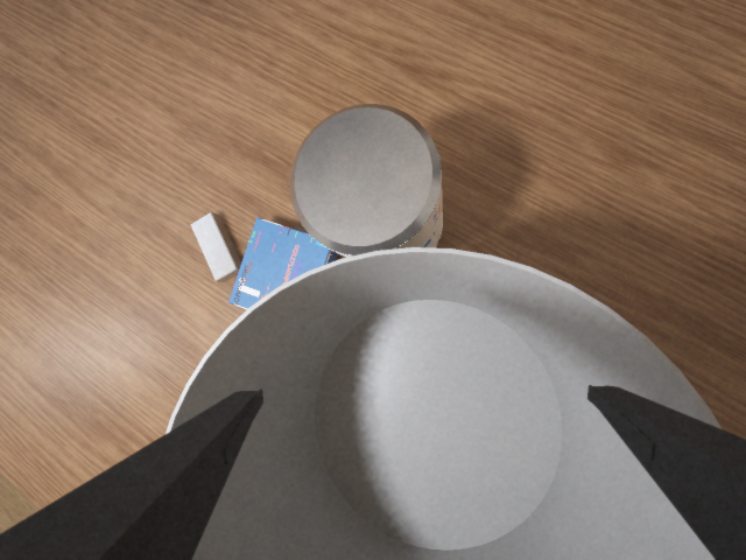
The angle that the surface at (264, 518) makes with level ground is 85 deg.
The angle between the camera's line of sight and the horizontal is 79 deg.
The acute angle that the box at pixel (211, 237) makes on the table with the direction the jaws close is 64 deg.
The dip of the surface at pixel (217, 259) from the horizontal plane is 0 deg.
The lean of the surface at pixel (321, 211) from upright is 90 deg.
